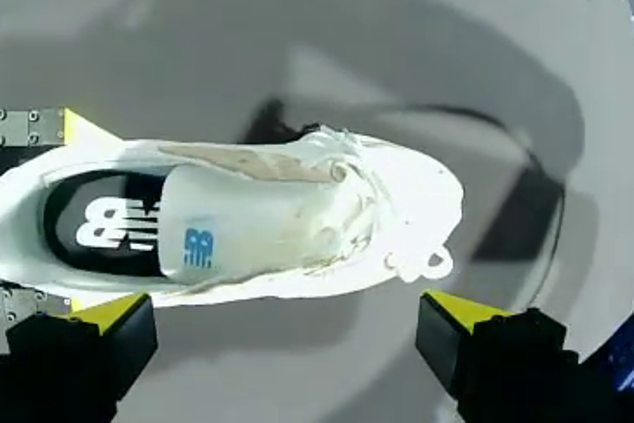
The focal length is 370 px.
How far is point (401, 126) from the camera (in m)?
0.286
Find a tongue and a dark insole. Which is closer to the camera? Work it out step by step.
Tongue: at (225, 232), depth ≈ 16.3 cm
Dark insole: at (89, 221), depth ≈ 18.4 cm
Depths: 16.3 < 18.4
Closer: tongue
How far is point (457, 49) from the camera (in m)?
0.303
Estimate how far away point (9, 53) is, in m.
0.201
